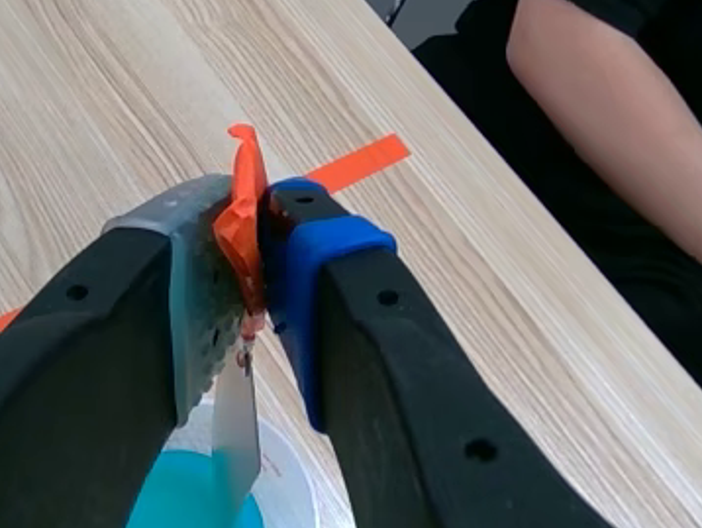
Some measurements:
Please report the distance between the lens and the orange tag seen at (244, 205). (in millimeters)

116 millimeters

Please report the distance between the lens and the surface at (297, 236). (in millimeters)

106 millimeters

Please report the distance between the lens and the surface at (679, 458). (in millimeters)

486 millimeters

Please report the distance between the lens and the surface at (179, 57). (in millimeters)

502 millimeters

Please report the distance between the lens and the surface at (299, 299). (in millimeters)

106 millimeters

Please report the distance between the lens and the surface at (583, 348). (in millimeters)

501 millimeters

